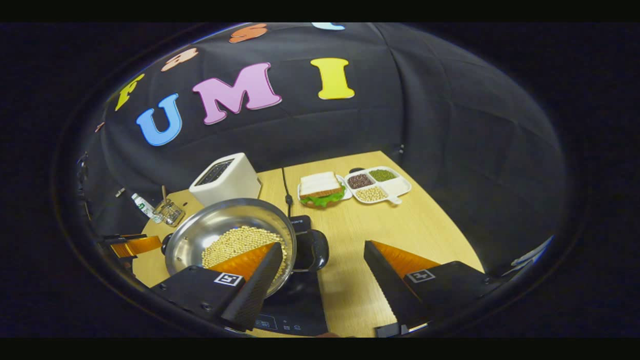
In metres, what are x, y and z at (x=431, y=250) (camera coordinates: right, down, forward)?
(0.204, 0.139, 0.194)

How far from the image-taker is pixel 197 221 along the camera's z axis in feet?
0.751

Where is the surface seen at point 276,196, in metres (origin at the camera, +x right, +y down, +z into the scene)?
(-0.125, 0.052, 0.435)

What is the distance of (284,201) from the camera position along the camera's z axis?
16.09 inches

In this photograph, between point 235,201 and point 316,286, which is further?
point 235,201

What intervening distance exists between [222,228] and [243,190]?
0.147 meters

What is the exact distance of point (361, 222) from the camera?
298mm

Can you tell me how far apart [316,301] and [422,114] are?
0.895 meters

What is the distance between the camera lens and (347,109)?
24.42 inches

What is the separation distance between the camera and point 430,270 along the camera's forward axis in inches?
2.36

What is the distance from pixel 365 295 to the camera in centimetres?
15.9

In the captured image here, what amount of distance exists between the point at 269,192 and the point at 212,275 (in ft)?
1.354

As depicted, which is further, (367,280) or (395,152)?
(395,152)

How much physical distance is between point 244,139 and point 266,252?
679mm

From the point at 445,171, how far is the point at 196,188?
1.018m

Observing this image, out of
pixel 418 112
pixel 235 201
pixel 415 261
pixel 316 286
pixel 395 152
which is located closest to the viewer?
pixel 415 261

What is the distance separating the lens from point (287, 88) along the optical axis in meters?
0.524

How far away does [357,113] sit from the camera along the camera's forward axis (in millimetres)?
637

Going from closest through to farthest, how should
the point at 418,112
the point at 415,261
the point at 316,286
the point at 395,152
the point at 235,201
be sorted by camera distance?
the point at 415,261, the point at 316,286, the point at 235,201, the point at 418,112, the point at 395,152

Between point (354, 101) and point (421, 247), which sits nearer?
point (421, 247)

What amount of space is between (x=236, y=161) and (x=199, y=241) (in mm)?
252

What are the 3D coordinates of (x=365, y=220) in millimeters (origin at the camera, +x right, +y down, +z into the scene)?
(94, 93, 302)

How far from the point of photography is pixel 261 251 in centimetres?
11.6
